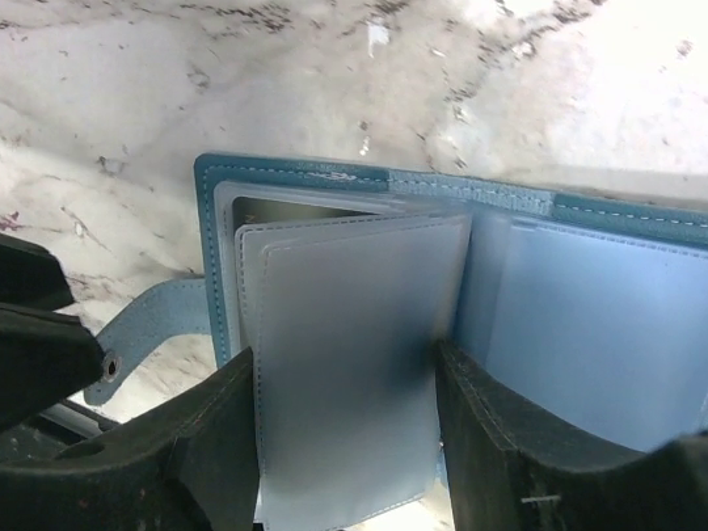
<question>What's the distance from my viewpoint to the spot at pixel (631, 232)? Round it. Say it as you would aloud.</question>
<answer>eleven centimetres</answer>
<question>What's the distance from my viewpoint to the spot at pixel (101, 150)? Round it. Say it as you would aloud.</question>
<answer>seventeen centimetres</answer>
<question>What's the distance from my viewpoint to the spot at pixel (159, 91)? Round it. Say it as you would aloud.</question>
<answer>fifteen centimetres</answer>
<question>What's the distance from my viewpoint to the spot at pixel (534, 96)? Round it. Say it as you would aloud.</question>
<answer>twelve centimetres</answer>
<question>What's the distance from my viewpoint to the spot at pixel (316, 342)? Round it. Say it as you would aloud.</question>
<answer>twelve centimetres</answer>
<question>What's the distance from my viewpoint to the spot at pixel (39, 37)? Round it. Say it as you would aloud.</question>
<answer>sixteen centimetres</answer>
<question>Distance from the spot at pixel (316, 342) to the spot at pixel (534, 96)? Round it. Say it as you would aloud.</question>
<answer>eight centimetres</answer>
